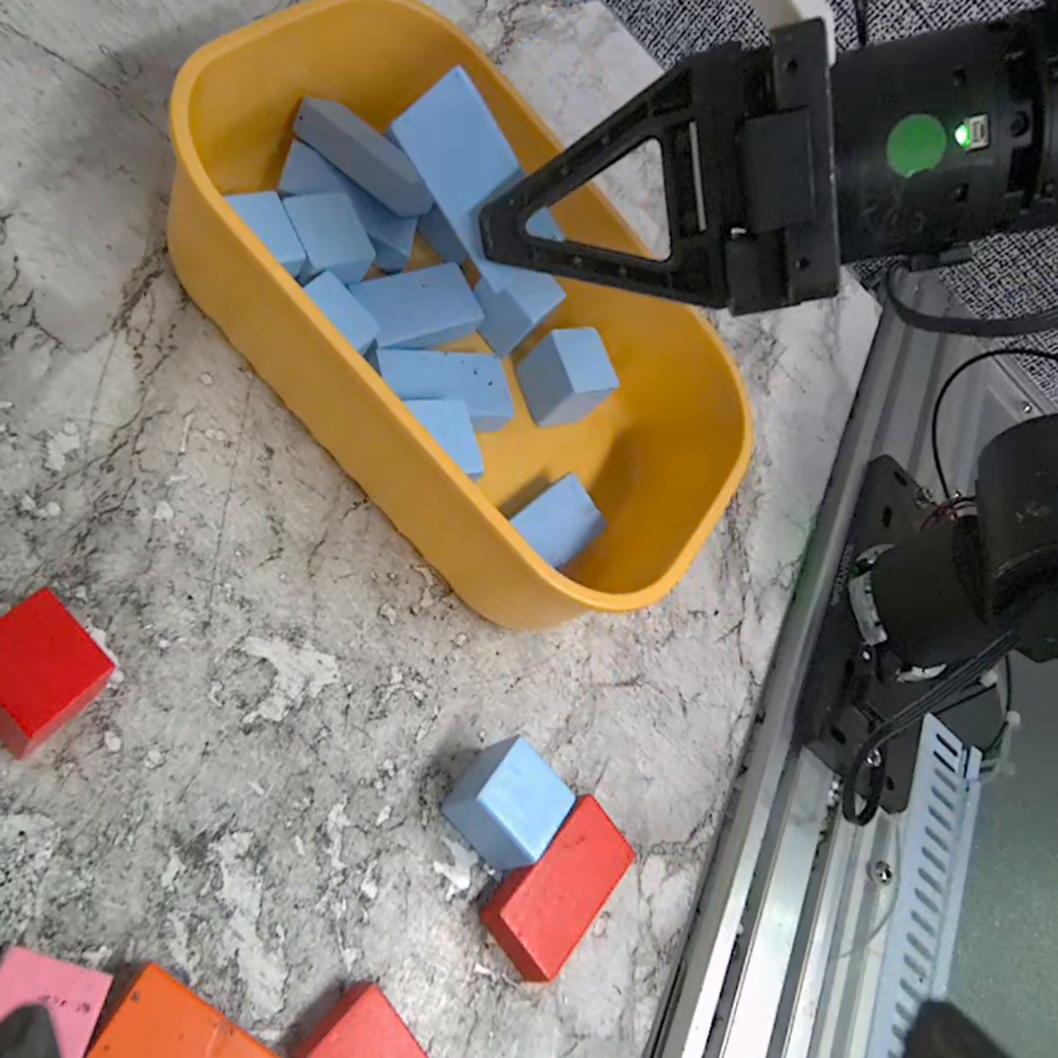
Input: Does the red cube located at <32, 669> appear to the left or to the right of the yellow bin located at <362, 46> in the frame?
Output: Left.
Input: With the blue cube located at <504, 808> as the goal, is the required motion of the red cube located at <32, 669> to the left or to the right in the image?
Output: Right.
Input: Direction in the image for moving the red cube located at <32, 669> to the yellow bin located at <362, 46>? Answer up or down.
Output: Up.
Input: Is the blue cube located at <504, 808> slimmer than 5cm? Answer yes or no.
Output: Yes.
Input: Is the yellow bin located at <362, 46> supposed to come closer to the camera or go farther from the camera to get to the red cube located at <32, 669>?
Output: Closer.
